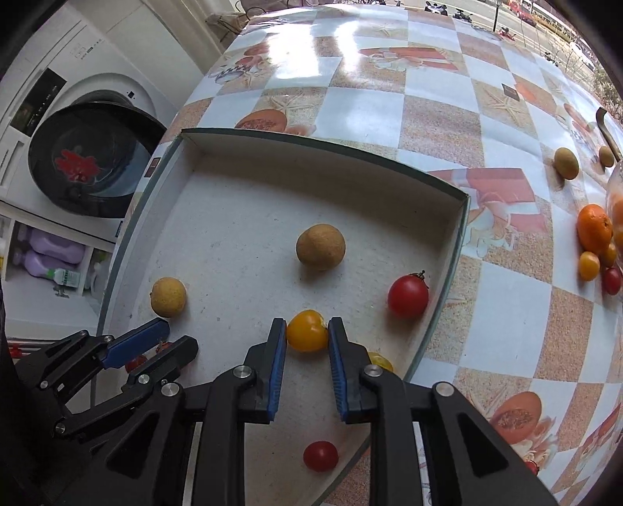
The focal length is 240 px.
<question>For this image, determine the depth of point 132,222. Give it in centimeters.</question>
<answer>15.1 cm</answer>
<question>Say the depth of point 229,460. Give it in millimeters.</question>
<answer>41 mm</answer>
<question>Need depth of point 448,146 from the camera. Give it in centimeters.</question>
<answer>13.3 cm</answer>
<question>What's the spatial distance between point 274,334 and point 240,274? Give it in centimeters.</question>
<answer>5.8 cm</answer>
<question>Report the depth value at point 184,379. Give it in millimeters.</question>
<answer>146 mm</answer>
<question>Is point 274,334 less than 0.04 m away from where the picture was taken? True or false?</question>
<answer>false</answer>
